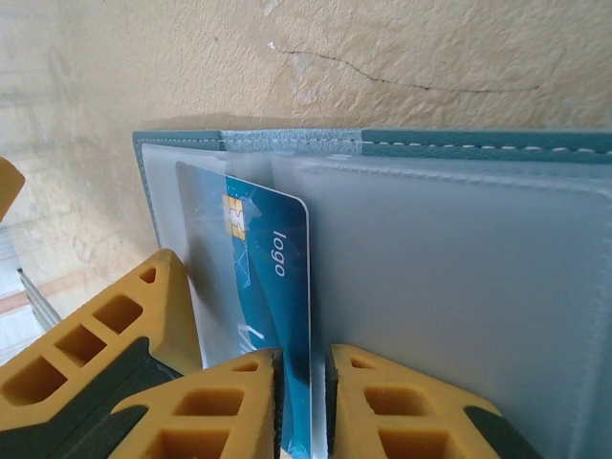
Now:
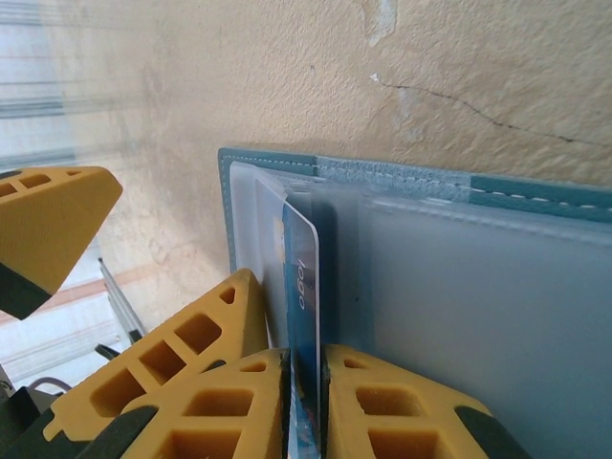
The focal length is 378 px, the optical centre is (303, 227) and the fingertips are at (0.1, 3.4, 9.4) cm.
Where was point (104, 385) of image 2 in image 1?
[17, 375]
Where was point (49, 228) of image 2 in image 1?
out of view
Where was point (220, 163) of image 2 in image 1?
[135, 147]
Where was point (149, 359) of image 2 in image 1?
[66, 344]
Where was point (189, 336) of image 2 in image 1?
[109, 317]
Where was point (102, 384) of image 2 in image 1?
[15, 374]
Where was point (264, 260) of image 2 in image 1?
[190, 240]
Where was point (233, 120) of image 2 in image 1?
[147, 99]
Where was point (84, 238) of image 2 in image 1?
out of view
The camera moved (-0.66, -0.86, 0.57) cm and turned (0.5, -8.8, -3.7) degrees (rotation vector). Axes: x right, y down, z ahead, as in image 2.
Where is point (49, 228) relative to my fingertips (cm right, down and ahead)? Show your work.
Same point in image 1: out of view, so can't triangulate
Estimated depth ≈ 16.4 cm
Right of the camera ≈ -11.2 cm
Down from the camera ≈ 0.0 cm
From the fingertips = (right, down, depth) − fingertips = (-11.2, 0.0, 16.4) − (0.1, 3.4, 9.4) = (-11.3, -3.4, 7.0) cm
Between the fingers? no
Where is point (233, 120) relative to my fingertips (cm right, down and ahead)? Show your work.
Same point in image 1: (147, 99)
Lens distortion: small
Corrected for the turn = (147, 99) rotated by (-0.5, 8.8, 3.7) degrees = (220, 101)
Shift in y = 101 − 120 = -19 px
Pixels from centre = 101 − 227 = -126 px
Depth = (focal length × move down − pixels from centre × move ahead) ÷ shift = (378 × (-0.86) − (-126) × 0.57) ÷ (-19) = (-325.08 − (-71.82)) ÷ (-19) = -253.26 ÷ (-19) = 13.3 cm
Right of the camera = (x − centre x) × depth ÷ focal length = (233 − 303) × 13.3 ÷ 378 = -2.5 cm
Down from the camera = (y − centre y) × depth ÷ focal length = (120 − 227) × 13.3 ÷ 378 = -3.8 cm
From the fingertips = (right, down, depth) − fingertips = (-2.5, -3.8, 13.3) − (0.1, 3.4, 9.4) = (-2.6, -7.2, 3.9) cm
Between the fingers? no
